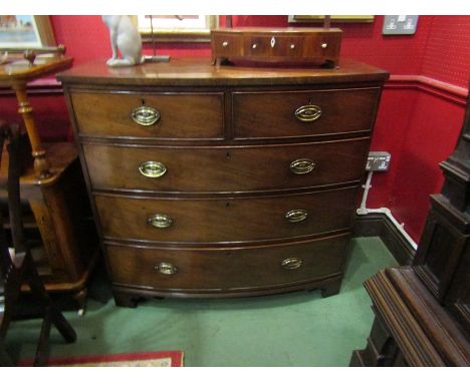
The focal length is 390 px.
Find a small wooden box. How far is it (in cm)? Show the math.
Pixel: (277, 45)
Edge pixels: (211, 43), (339, 46)
Size in the image = sqrt((339 - 211)^2 + (46 - 43)^2) = 128 px
True size: about 42.8 cm
Depth = focal length * true size / size in the image = 390 * 42.8 / 128 = 130.4 cm
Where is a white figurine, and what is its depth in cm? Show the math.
Pixel: (124, 41)
Edge pixels: (116, 15), (131, 64)
Size in the image = sqrt((131 - 116)^2 + (64 - 15)^2) = 51 px
True size: about 17.4 cm
Depth = focal length * true size / size in the image = 390 * 17.4 / 51 = 133.1 cm
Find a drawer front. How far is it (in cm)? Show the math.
Pixel: (226, 166)
Edge pixels: (89, 170), (363, 162)
Size in the image = sqrt((363 - 89)^2 + (170 - 162)^2) = 274 px
True size: about 95.5 cm
Depth = focal length * true size / size in the image = 390 * 95.5 / 274 = 135.9 cm
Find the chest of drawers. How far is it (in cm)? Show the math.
Pixel: (222, 173)
Edge pixels: (83, 170), (361, 173)
Size in the image = sqrt((361 - 83)^2 + (173 - 170)^2) = 278 px
True size: about 97.6 cm
Depth = focal length * true size / size in the image = 390 * 97.6 / 278 = 136.9 cm
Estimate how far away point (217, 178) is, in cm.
135.6
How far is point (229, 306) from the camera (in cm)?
173.2
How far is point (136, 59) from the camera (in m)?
1.371
